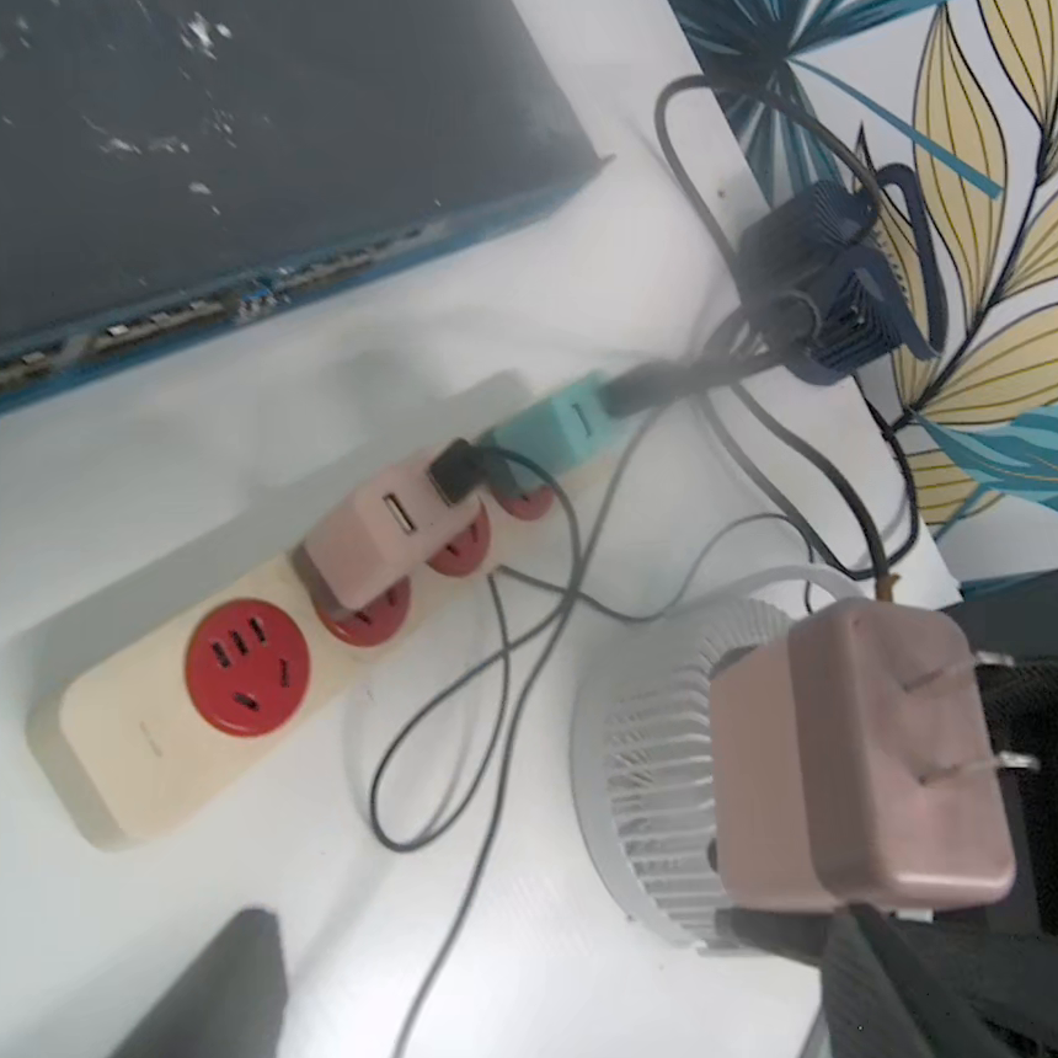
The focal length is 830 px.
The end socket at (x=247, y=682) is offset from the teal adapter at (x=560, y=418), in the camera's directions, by 4 inches left, 3 inches down and 2 inches back.
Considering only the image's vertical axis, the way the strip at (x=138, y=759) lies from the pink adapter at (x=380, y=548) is down.
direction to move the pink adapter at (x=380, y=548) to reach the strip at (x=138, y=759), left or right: left
